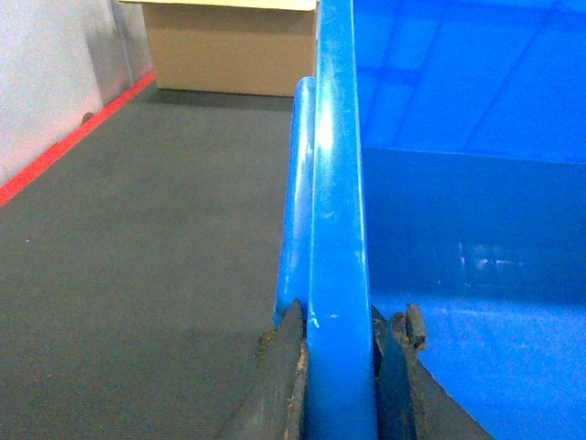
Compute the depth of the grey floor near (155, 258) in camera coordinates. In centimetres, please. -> Roughly 52.4 cm.
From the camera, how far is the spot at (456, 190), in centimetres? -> Looks like 29.3 cm.
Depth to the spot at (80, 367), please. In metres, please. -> Somewhere near 0.385 m.
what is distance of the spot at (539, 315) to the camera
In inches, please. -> The depth is 10.6 in.
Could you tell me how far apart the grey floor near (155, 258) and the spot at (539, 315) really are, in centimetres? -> approx 45.9 cm
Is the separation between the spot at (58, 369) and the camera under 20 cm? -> nope
